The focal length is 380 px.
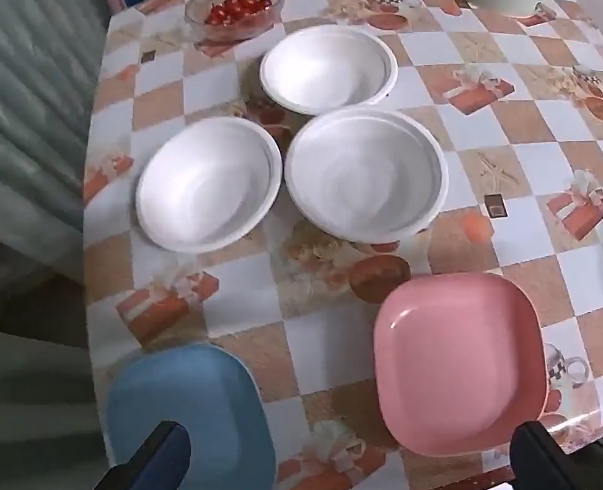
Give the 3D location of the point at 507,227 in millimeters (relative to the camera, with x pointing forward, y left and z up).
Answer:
(329, -195, 23)

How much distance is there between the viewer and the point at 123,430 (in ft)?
0.933

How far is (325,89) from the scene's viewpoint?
40.0 cm

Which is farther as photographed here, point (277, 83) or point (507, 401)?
point (277, 83)

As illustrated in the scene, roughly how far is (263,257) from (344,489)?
214 mm

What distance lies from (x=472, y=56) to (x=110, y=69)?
0.482 meters

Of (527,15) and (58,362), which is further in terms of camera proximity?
(58,362)

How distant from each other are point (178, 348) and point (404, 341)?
0.194m

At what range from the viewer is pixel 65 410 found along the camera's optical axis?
2.065 ft

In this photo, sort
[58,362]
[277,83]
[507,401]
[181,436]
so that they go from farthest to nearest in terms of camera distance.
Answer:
1. [58,362]
2. [277,83]
3. [507,401]
4. [181,436]

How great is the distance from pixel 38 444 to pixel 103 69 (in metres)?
0.634

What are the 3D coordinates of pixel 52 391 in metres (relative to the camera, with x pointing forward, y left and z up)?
(0.626, 0.526, -0.268)

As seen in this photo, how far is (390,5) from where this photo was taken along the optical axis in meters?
0.449

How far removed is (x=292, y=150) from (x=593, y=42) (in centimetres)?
54.2

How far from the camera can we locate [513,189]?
0.342 metres

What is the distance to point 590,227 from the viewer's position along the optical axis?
1.053ft

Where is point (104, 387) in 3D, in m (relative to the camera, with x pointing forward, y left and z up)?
(0.318, 0.196, -0.127)

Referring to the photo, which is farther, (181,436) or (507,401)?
(507,401)

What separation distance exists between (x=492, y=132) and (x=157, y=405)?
0.428m

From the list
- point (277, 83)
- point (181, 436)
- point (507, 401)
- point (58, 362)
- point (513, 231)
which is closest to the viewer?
point (181, 436)

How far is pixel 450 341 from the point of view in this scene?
298mm

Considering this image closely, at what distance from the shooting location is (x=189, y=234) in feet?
1.128

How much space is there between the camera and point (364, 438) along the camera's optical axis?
11.08 inches
